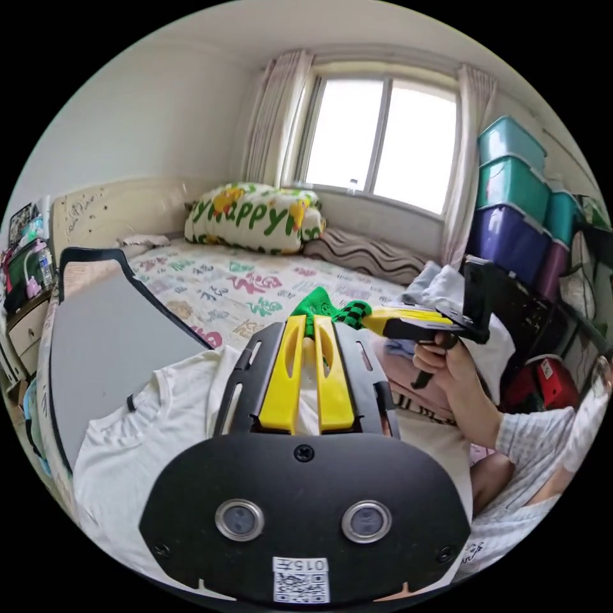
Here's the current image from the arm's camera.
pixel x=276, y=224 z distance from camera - 108.1 cm
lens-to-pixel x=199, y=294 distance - 62.2 cm
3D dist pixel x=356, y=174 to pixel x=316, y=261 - 106.0 cm
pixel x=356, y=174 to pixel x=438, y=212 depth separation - 21.2 cm
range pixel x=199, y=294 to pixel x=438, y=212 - 185.5 cm
